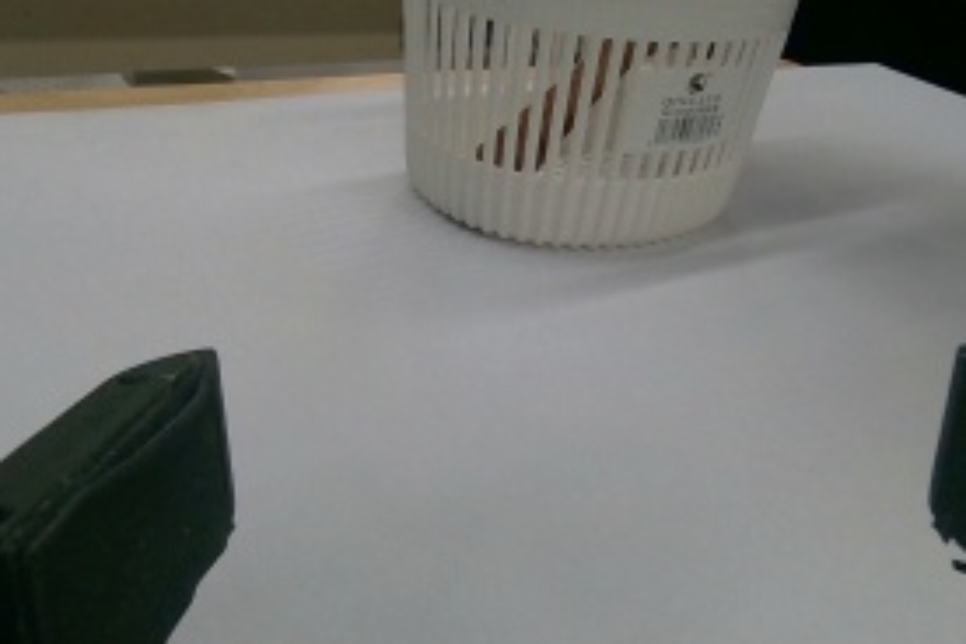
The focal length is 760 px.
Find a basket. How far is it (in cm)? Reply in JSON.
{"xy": [579, 106], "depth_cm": 26.3}
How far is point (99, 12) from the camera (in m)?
1.243
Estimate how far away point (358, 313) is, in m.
0.252
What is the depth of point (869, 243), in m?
0.337
